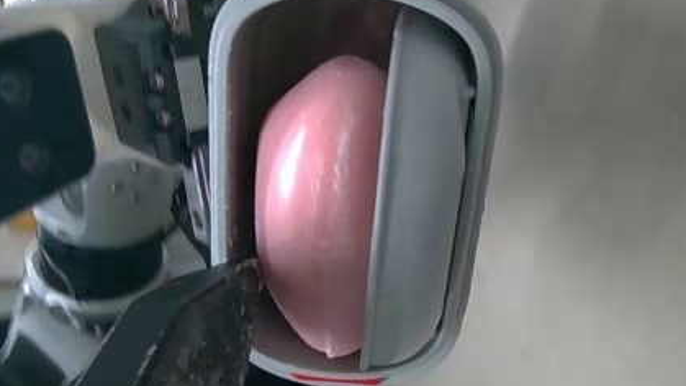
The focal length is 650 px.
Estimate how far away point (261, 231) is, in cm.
9.7
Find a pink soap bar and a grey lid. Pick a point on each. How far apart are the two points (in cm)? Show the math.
Pink soap bar: at (316, 201), depth ≈ 8.9 cm
Grey lid: at (421, 195), depth ≈ 8.9 cm
Gap in the image plane ≈ 1.5 cm
Depth gap = 8.9 − 8.9 = 0.0 cm
Straight-line distance = √(gap in the image plane² + depth gap²) = √(1.5² + 0.0²) = 1.5 cm
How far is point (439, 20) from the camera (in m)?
0.090
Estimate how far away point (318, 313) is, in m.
0.095
